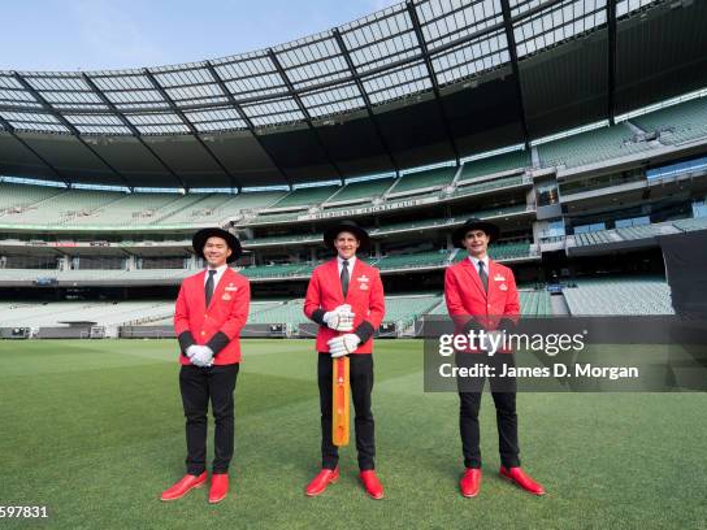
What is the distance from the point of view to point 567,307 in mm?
19448

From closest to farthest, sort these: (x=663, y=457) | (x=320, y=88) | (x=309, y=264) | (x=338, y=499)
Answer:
(x=338, y=499), (x=663, y=457), (x=320, y=88), (x=309, y=264)

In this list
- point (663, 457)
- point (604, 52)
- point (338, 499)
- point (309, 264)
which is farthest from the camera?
point (309, 264)

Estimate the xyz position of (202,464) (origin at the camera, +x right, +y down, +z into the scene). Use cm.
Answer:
(-121, 159, 287)

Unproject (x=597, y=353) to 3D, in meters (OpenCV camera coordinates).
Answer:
(3.97, 1.45, 5.87)

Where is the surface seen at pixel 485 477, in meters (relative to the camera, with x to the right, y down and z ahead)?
(1.08, 1.74, 2.95)

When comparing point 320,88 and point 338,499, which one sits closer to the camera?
point 338,499

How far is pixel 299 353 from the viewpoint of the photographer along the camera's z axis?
13212 millimetres

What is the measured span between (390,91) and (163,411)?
90.2 feet

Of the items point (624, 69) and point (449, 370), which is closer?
point (449, 370)

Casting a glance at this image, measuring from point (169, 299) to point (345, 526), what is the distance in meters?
38.6

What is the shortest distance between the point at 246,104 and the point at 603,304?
28100 mm

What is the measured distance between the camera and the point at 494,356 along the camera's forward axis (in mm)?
2940

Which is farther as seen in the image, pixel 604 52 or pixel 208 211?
pixel 208 211

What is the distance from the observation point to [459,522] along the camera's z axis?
224 cm

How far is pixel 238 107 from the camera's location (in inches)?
1145

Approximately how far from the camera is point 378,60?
24.6 meters

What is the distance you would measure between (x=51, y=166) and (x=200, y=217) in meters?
17.7

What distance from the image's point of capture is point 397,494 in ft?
8.71

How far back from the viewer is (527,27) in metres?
21.4

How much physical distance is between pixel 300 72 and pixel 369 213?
39.1ft

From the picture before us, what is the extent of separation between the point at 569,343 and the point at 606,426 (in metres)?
0.97

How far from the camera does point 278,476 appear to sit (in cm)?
300
